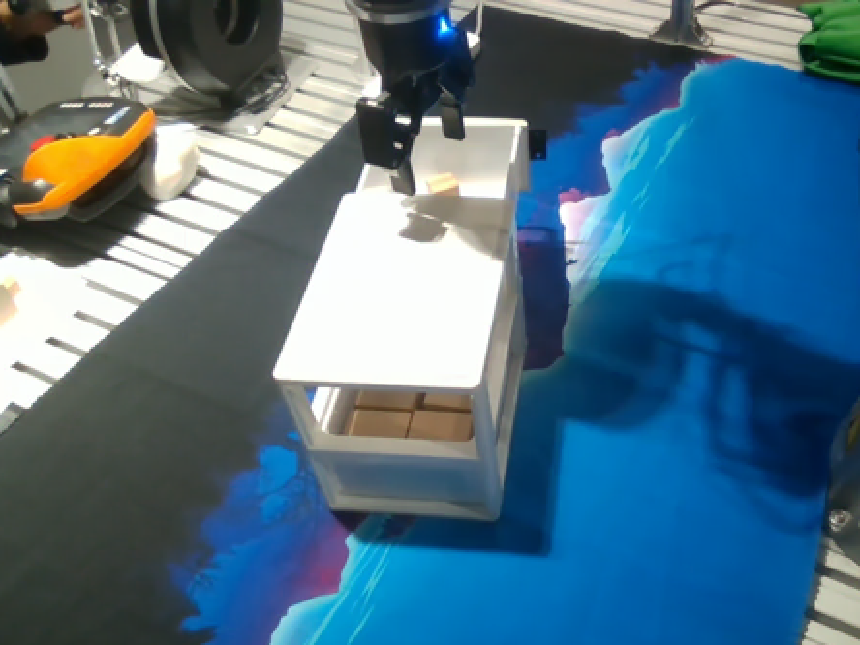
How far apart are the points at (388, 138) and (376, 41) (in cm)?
7.5
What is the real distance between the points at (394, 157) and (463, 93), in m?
0.116
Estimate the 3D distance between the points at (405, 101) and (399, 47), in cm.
5.0
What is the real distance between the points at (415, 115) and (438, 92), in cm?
4.6
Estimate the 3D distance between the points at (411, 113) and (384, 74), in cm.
4.0
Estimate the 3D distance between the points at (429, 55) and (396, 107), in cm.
6.3
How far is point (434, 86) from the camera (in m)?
0.771
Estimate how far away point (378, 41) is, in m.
0.702
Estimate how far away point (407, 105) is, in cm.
74.3
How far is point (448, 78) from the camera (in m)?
0.776
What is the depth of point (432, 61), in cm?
71.6
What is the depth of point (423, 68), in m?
0.717
